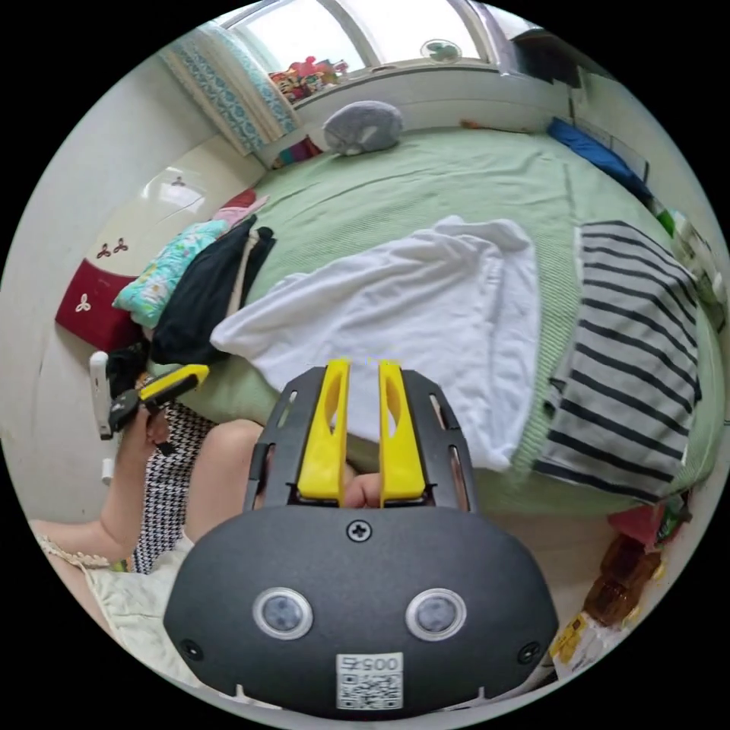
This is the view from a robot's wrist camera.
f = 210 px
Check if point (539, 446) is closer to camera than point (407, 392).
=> nope
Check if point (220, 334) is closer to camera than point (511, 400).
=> nope
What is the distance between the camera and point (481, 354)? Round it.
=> 0.22 m
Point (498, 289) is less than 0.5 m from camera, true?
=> yep
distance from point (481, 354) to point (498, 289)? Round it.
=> 0.10 m
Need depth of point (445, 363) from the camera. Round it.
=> 0.23 m
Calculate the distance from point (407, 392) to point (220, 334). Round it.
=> 0.38 m
